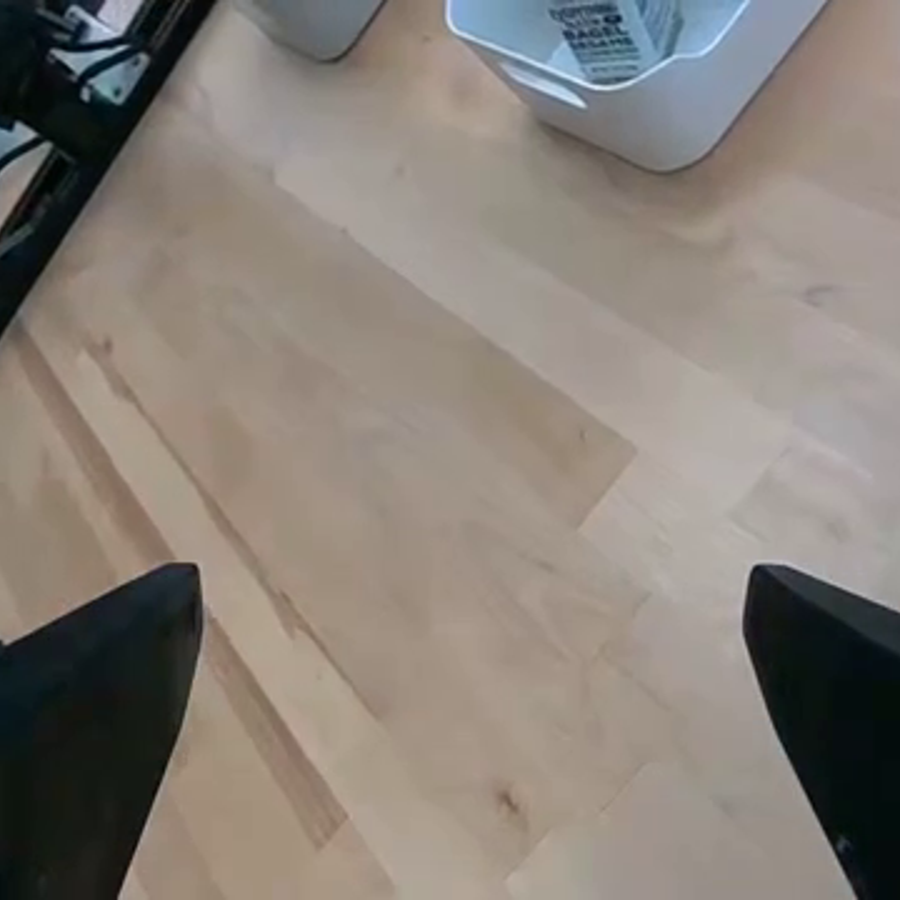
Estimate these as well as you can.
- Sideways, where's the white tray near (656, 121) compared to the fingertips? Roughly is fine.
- 4 inches right
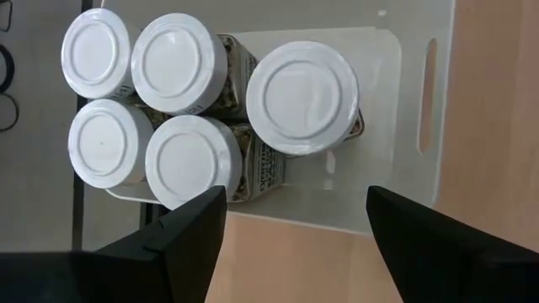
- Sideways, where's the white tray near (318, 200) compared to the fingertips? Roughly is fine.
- 1 inch right
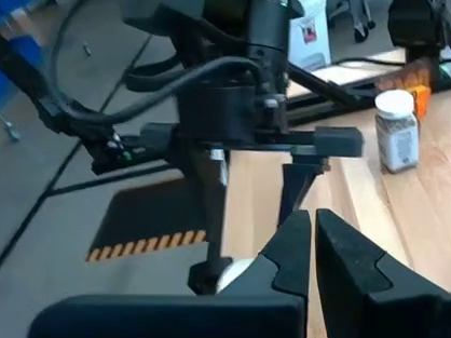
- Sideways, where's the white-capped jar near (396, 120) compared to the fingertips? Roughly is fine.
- 5 inches right
